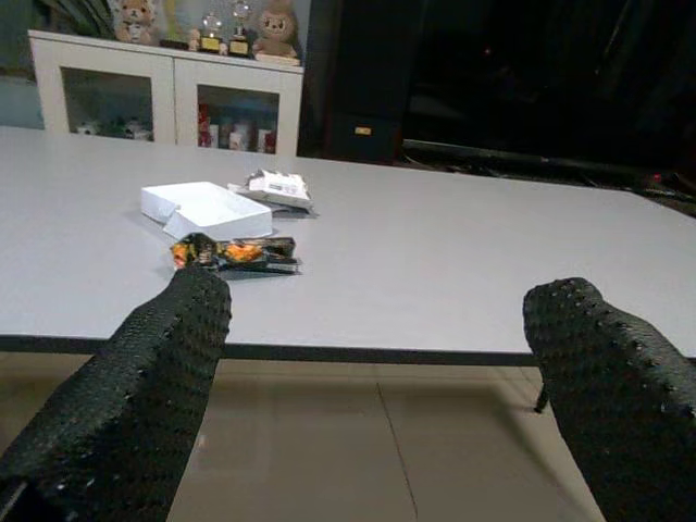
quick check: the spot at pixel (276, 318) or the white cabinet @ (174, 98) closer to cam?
The spot at pixel (276, 318).
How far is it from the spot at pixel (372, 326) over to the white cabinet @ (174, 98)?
43.2 inches.
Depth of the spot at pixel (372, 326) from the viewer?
15.1 inches.
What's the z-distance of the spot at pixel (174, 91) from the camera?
47.5 inches.
